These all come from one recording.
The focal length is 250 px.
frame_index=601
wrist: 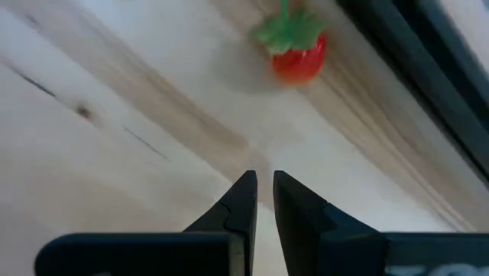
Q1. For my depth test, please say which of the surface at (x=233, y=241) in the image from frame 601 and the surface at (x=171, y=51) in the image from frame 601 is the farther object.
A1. the surface at (x=171, y=51) in the image from frame 601

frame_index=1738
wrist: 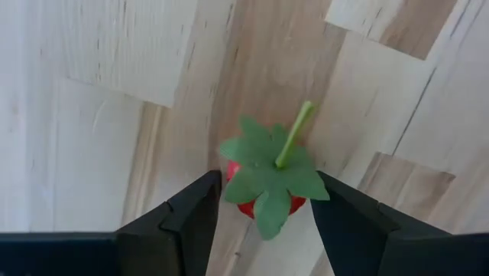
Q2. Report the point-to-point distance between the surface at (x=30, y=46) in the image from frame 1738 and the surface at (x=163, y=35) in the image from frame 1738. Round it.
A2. 2 in

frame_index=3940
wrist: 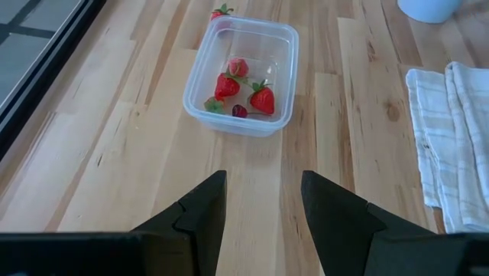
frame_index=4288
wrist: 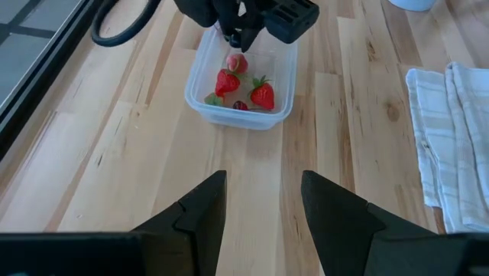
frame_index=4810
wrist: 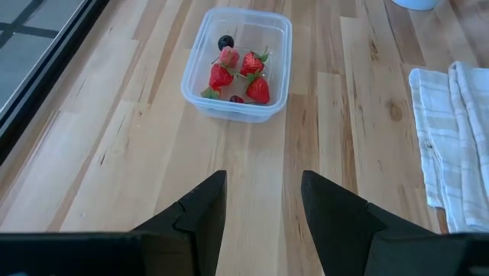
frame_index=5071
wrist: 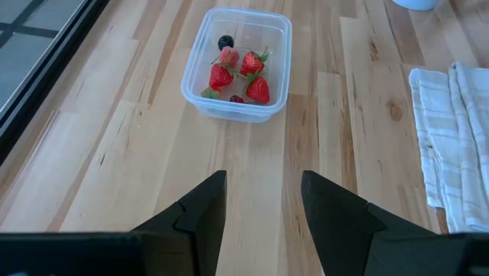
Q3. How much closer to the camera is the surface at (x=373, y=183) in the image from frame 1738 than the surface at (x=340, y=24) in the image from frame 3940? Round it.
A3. 12 in

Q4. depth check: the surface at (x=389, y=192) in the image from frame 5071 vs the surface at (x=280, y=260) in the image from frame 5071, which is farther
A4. the surface at (x=389, y=192) in the image from frame 5071

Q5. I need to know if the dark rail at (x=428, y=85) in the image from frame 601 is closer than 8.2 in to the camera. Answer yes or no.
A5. yes

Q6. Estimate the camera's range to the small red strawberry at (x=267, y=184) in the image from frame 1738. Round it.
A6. 3 in

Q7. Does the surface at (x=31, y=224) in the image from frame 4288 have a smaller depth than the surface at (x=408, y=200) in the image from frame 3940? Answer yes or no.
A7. yes

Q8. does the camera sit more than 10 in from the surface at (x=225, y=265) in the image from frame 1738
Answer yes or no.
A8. no

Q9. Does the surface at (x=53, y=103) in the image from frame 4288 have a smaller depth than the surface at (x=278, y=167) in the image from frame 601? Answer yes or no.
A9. no

